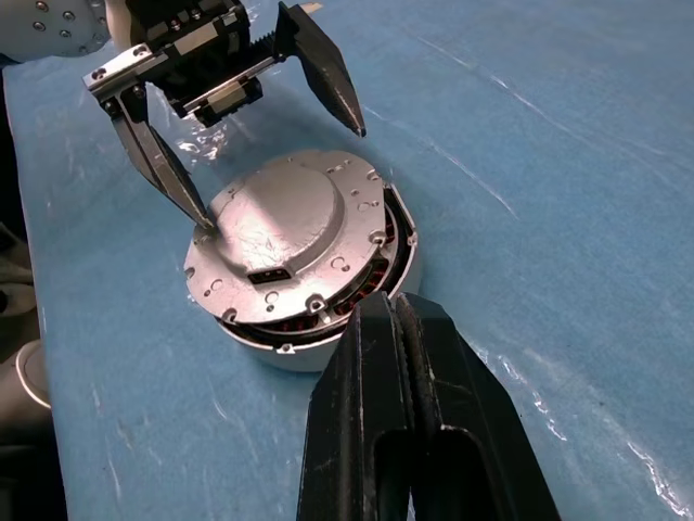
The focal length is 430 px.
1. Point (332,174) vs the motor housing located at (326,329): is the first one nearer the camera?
No.
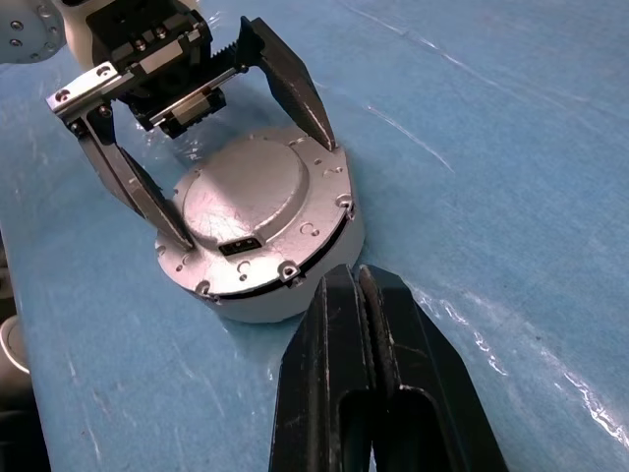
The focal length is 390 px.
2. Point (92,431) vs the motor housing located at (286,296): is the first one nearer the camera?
No.
